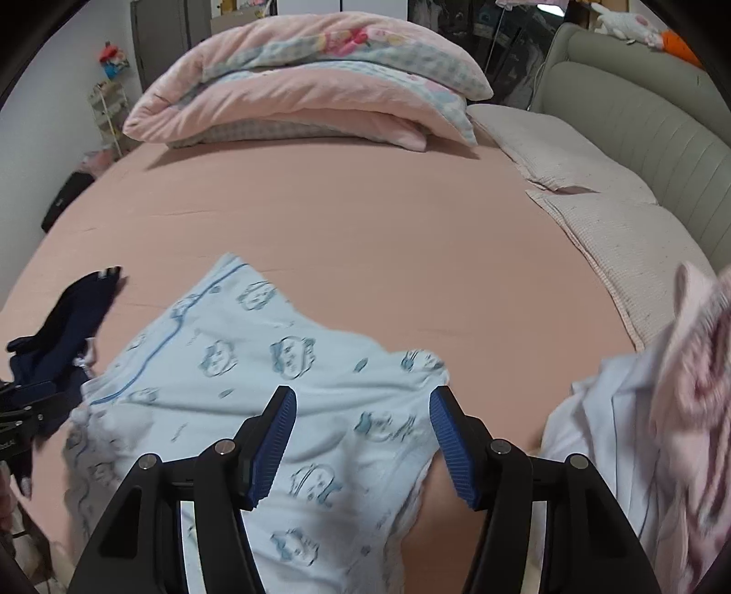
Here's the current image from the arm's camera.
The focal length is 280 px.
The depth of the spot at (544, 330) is 0.260 meters.
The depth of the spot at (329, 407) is 0.183 meters.
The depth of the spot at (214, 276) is 0.285 meters.
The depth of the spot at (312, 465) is 0.171 meters.
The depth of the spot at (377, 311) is 0.275 meters.
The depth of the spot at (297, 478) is 0.166 meters.
